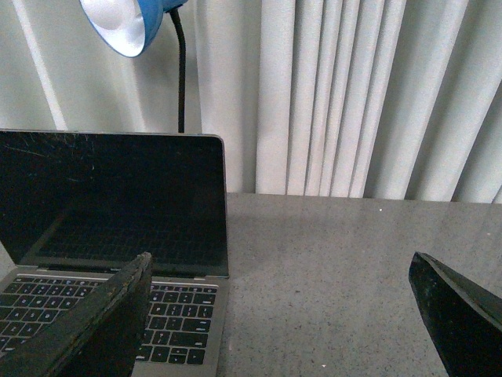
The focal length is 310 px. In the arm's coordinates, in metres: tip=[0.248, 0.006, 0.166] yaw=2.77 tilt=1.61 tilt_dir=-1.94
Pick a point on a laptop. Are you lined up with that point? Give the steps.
Laptop: at (118, 221)
Where the gripper would land, going straight down: below the picture
Gap right in the picture ≈ -0.172 m
Gap up in the picture ≈ 0.239 m
Picture right, in the arm's axes = (cos(yaw), sin(yaw)) = (cos(2.77), sin(2.77)) = (-0.932, 0.363)
Picture up, in the arm's axes = (-sin(yaw), cos(yaw)) = (-0.363, -0.932)
Move = gap right × picture right + gap up × picture up = -0.172 × (-0.932, 0.363) + 0.239 × (-0.363, -0.932) = (0.074, -0.285) m
New position = tip + move = (0.248, 0.006) + (0.074, -0.285) = (0.322, -0.279) m
Length of the move = √(0.074² + (-0.285)²) = 0.294 m
Lined up (within 0.02 m)? 0.294 ≥ 0.02, so no
